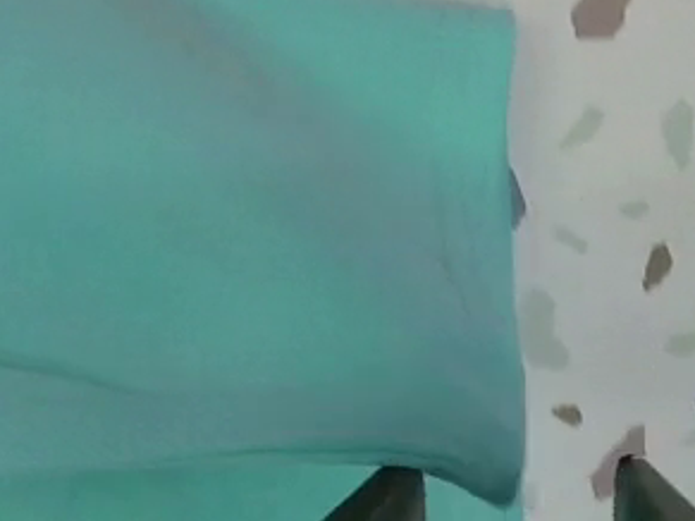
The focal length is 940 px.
Query: What's the distance to the spot at (605, 13) from the camera position? Report lengths in centimetres. Reply in plain English.
Result: Around 23.4 centimeters.
Query: Which is the far one, the spot at (101, 302) or the spot at (665, 409)? Reply in plain English.
Result: That would be the spot at (665, 409).
Query: Please compute the straight-line distance between the spot at (101, 302) and the spot at (118, 230). Report lengths in centimetres. Reply in plain English.
Result: Around 1.5 centimeters.
Query: Roughly how far is the spot at (323, 197) from the spot at (311, 130) in the actual scene? Report lengths in centimetres. Reply in plain English.
Result: approx 1.5 centimeters
Query: depth of the spot at (91, 299)
Report lengths in centimetres. Reply in plain English.
Result: Estimated at 20.9 centimeters.
Query: What's the range from the camera to the spot at (311, 130)? Report lengths in centimetres. Reply in plain English.
Result: 21.6 centimeters.
